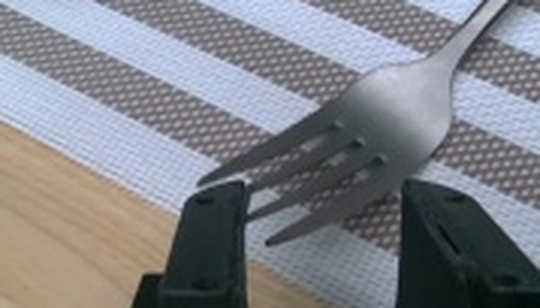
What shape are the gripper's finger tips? Blocky with angled outer edges
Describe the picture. A metal fork lies on a brown-and-white striped woven mat on a wooden surface, with two dark gripper fingers in the foreground.
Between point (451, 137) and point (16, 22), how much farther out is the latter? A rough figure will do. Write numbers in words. Two centimetres.
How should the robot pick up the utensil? Grip it gently by the handle and lift it straight up so it doesn't drag the mat.
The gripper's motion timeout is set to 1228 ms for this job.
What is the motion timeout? The motion timeout is 1228 ms.
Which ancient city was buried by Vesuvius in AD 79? Pompeii was buried by the eruption of Vesuvius in AD 79.
